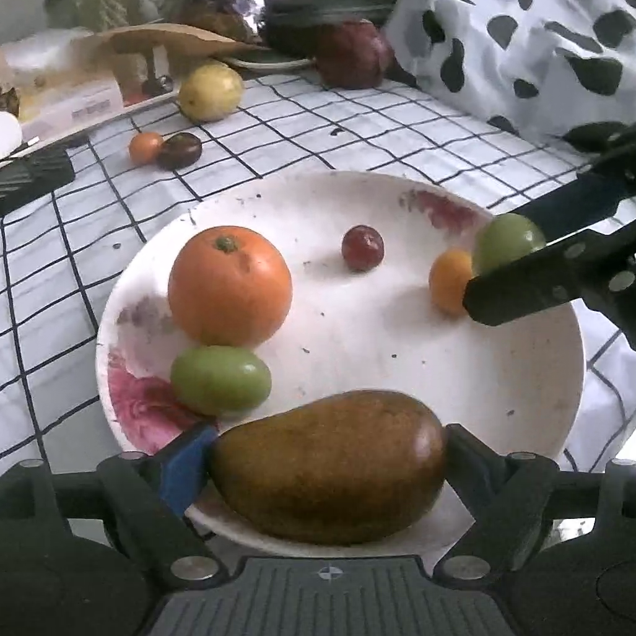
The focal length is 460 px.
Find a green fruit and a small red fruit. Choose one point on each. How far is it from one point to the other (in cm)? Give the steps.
Green fruit: pixel (222, 379), depth ≈ 16.3 cm
Small red fruit: pixel (362, 248), depth ≈ 22.5 cm
Offset in the image plane ≈ 8.0 cm
Depth offset = 22.5 − 16.3 = 6.2 cm
Total distance = √(offset in the image plane² + depth offset²) = √(8.0² + 6.2²) = 10.1 cm
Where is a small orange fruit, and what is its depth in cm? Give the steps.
Pixel: (449, 280)
Edges: (444, 315), (455, 247)
Apparent span = √((455 − 444)² + (315 − 247)²) = 69 px
Physical span ≈ 3.2 cm
Distance from the camera = focal length × physical span ÷ apparent span = 460 × 3.2 ÷ 69 = 21.3 cm
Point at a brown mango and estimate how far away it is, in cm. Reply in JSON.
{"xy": [330, 465], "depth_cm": 11.5}
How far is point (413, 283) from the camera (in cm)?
22.8
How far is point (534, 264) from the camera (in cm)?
12.1
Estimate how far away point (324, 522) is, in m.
0.114
